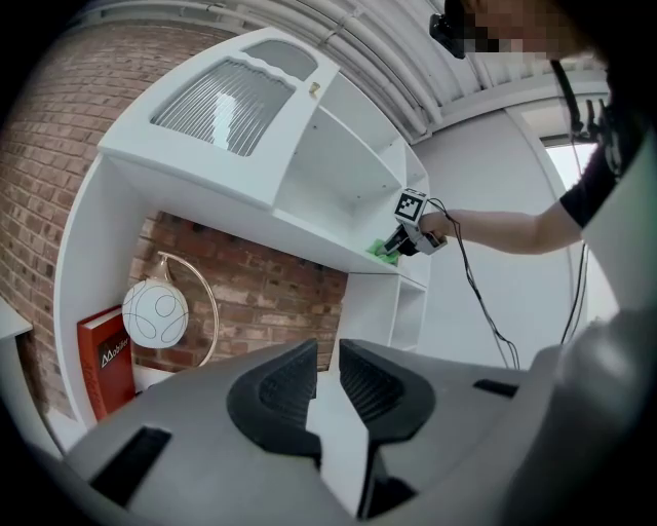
Operator: If you measured straight from the cloth at x=377, y=246 to the brick wall at x=257, y=294 with a ruler, what would you get in millimetres? Use a full sentence.
Robot: A string stretched from the cloth at x=377, y=246 to the brick wall at x=257, y=294 would measure 416mm.
Operator: Which is farther away in this picture, the brick wall at x=257, y=294 or the cloth at x=377, y=246? Use a full sentence.
Robot: Between the brick wall at x=257, y=294 and the cloth at x=377, y=246, the more distant from the lens is the brick wall.
Operator: Is the surface at x=206, y=177 more in the foreground than the surface at x=467, y=288? Write 1 for yes and 0 for no.
Robot: 1
Operator: The surface at x=324, y=274 or the surface at x=369, y=271, which one's closer? Use a full sentence.
Robot: Of the surface at x=369, y=271 and the surface at x=324, y=274, nearest the camera position is the surface at x=369, y=271.
Operator: Find the distance between the surface at x=413, y=234 and the camera. (in millimetres) Use a full sentence.
Robot: From the lens, the surface at x=413, y=234 is about 329mm away.
